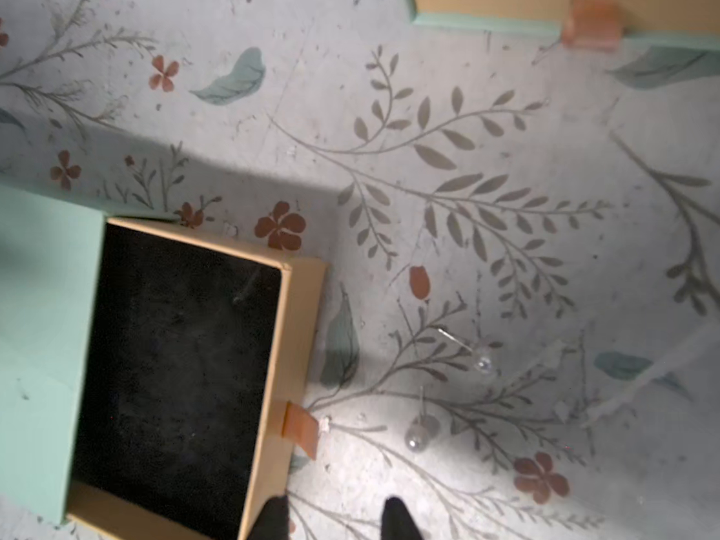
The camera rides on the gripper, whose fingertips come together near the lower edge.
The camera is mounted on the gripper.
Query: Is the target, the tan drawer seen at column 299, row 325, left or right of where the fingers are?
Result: left
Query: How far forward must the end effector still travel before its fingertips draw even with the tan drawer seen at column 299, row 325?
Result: 4.2 cm
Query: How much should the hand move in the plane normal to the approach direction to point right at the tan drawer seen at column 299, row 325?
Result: 1.2 cm to the left, 2.1 cm up
